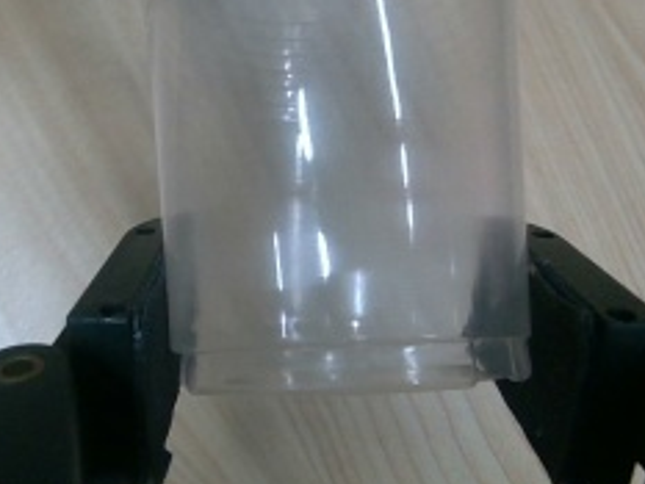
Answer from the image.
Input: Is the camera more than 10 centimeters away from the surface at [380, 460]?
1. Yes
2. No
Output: 1
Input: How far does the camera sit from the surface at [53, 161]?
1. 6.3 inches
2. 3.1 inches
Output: 1
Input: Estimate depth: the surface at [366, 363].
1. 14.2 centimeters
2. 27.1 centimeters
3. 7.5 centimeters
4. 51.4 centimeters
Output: 3
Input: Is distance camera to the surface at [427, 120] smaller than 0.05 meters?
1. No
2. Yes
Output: 1
